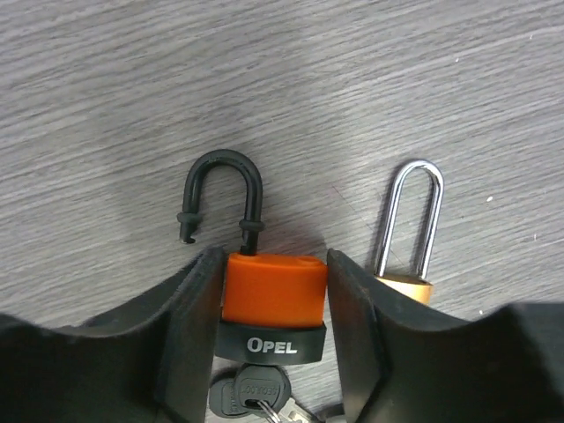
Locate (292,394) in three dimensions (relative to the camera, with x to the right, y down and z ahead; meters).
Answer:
(0.005, 0.089, 0.170)

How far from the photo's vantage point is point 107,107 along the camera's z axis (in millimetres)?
137

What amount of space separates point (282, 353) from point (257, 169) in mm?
74

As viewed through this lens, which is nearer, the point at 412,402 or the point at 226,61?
the point at 412,402

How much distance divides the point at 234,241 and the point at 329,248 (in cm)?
4.2

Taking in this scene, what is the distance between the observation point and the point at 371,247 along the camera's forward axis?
0.158 m

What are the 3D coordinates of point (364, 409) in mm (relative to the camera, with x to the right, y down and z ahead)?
(20, 48, 85)

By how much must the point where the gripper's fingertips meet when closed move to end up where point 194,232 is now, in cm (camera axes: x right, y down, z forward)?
(-3.5, -1.0, 0.0)

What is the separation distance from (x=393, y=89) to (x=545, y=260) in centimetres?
11.4

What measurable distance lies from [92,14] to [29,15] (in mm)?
23

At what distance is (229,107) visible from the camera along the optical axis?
141 millimetres

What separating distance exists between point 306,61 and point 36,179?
12.0cm

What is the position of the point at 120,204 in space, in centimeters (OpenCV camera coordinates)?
(-6.8, -0.4, 14.4)

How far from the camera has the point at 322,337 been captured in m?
0.137

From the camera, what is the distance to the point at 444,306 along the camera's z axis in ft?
0.550

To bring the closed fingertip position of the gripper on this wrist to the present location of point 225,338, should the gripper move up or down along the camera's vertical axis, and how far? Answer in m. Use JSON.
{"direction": "down", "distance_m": 0.030}

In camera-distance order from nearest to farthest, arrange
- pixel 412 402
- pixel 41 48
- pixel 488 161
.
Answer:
pixel 412 402, pixel 41 48, pixel 488 161

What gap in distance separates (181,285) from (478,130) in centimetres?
13.9

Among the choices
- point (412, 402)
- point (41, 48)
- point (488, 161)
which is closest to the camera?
point (412, 402)

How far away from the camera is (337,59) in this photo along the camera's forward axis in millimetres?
141

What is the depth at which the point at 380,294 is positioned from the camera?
93 mm

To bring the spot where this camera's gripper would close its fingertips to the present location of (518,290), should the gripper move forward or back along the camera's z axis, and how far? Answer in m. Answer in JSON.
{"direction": "forward", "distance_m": 0.021}

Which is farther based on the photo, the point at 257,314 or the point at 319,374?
the point at 319,374

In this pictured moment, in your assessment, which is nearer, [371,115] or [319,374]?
[371,115]

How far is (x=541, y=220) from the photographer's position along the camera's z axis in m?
0.163

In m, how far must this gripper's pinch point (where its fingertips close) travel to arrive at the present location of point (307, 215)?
0.023

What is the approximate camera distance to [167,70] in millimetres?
136
